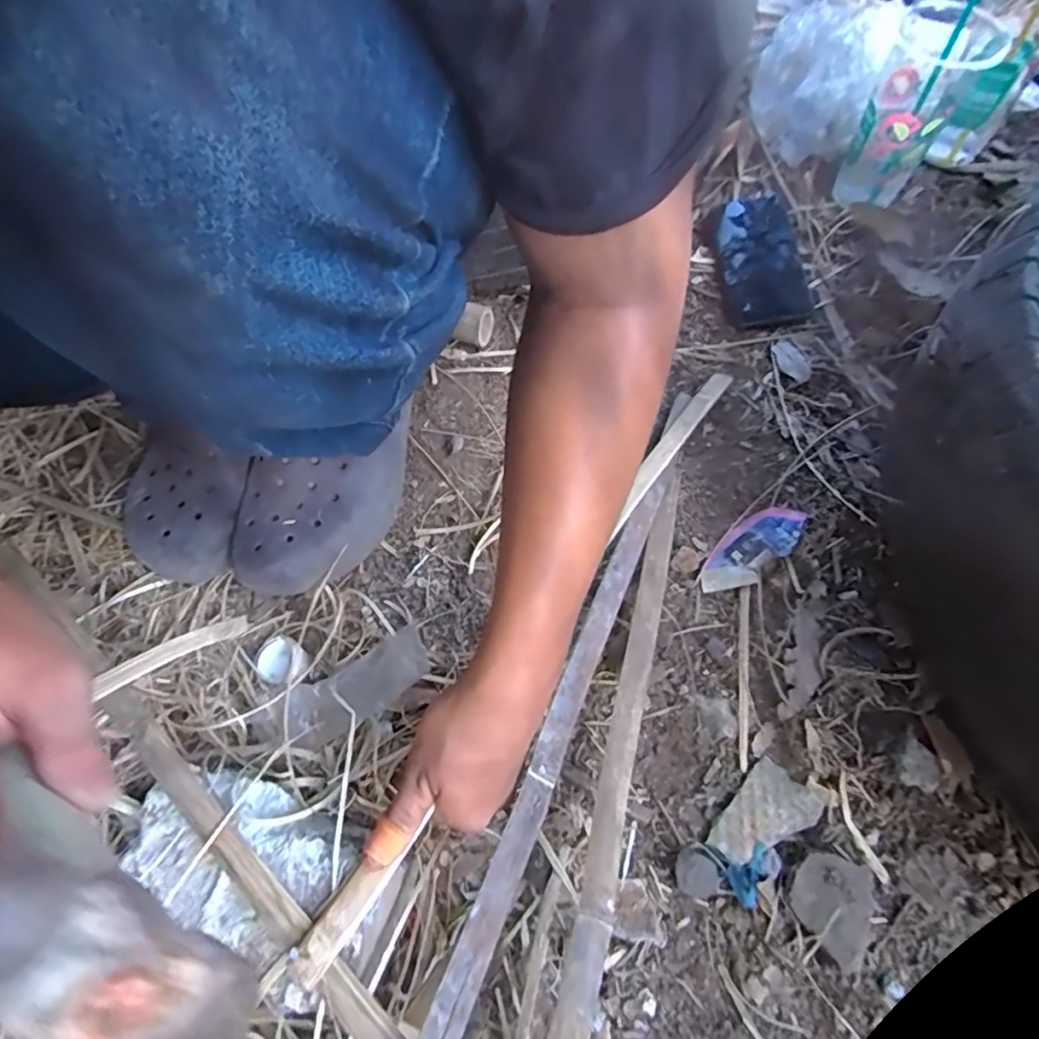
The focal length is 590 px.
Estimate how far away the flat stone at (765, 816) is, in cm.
36.5
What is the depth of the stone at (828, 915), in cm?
33.9
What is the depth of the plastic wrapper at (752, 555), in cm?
44.9
